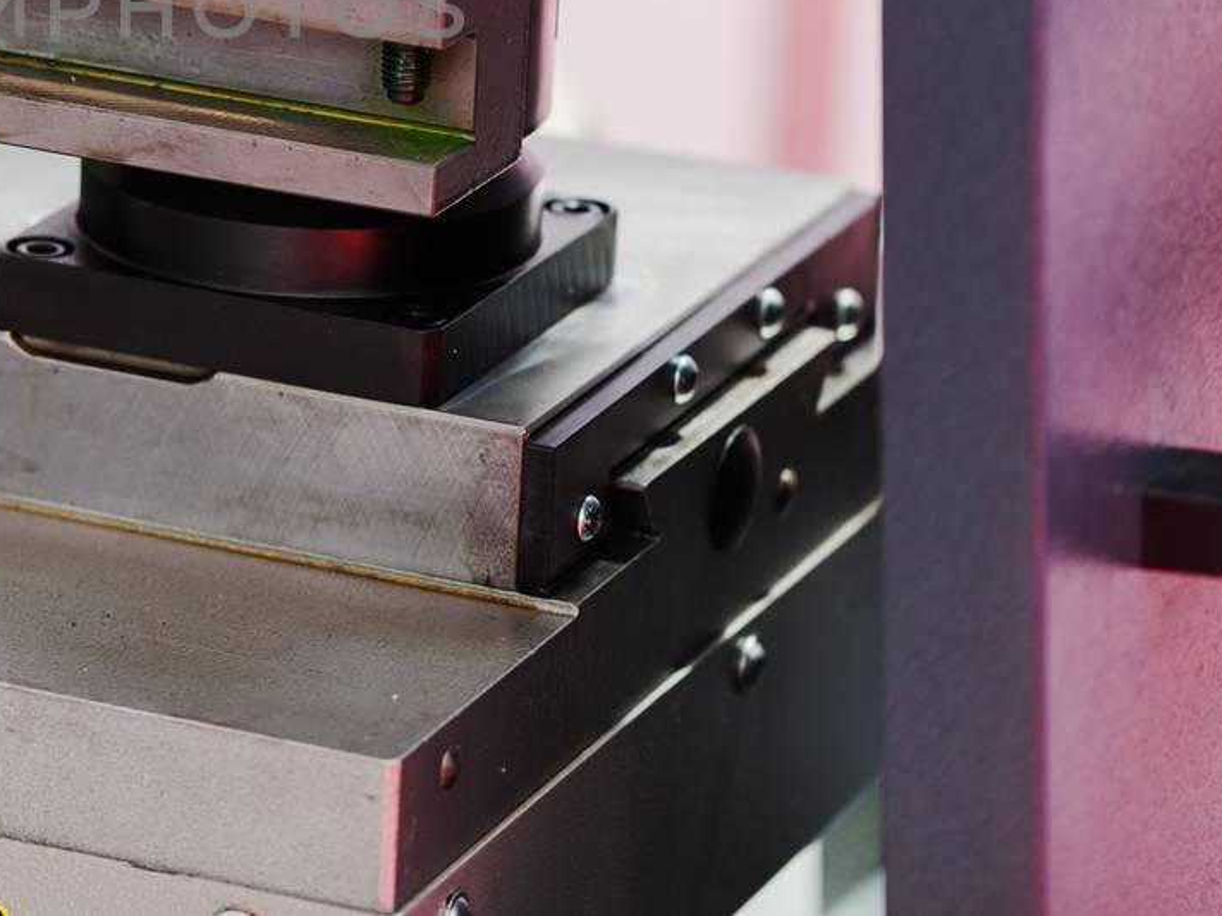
What's the overall length of the black rotating base at pixel x=303, y=282? Report lengths in m. Return JSON.
=> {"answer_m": 0.14}
Need depth of the black rotating base at pixel x=303, y=282 from the camera. Report lengths in m. Return JSON.
=> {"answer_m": 1.41}
